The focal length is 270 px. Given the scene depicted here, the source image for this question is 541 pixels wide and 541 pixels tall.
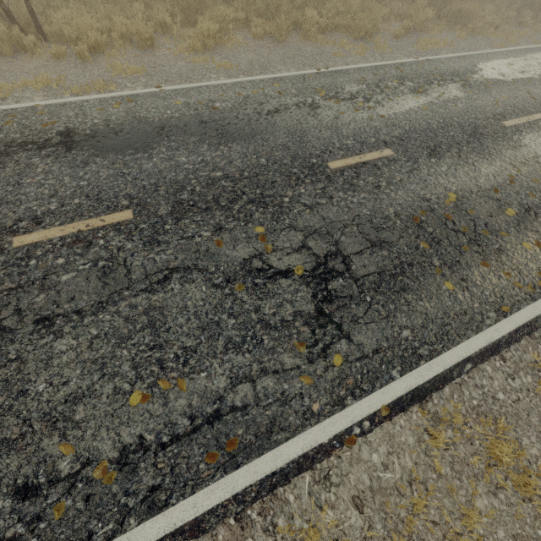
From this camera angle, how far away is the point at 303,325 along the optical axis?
3451 millimetres

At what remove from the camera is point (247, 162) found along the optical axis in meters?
4.87

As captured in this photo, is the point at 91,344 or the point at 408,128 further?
the point at 408,128

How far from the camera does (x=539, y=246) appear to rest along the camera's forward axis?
4.59 meters

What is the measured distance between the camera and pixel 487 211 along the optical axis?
4875 mm

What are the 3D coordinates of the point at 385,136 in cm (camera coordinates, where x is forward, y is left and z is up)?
(573, -242, 284)

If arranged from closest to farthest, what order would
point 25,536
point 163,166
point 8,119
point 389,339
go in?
point 25,536, point 389,339, point 163,166, point 8,119

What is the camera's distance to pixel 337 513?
8.84 feet

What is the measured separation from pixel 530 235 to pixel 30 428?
24.6 ft

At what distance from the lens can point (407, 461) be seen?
2.99 meters

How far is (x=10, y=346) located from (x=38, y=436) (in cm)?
104

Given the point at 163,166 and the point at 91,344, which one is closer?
the point at 91,344

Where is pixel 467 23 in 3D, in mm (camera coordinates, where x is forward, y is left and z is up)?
(10898, -7952, 9962)

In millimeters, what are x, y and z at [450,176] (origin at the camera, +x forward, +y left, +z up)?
(5258, -3508, 1832)

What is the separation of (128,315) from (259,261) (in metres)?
1.79

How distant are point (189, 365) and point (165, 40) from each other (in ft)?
30.0

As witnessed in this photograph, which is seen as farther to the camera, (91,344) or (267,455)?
(91,344)

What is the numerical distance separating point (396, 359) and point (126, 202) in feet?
14.5

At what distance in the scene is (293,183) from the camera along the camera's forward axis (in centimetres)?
470

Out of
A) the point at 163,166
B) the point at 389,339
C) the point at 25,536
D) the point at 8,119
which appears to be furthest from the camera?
the point at 8,119

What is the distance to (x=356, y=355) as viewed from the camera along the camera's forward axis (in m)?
3.36

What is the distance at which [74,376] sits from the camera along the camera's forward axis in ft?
9.48

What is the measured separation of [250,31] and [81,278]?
9.42 metres
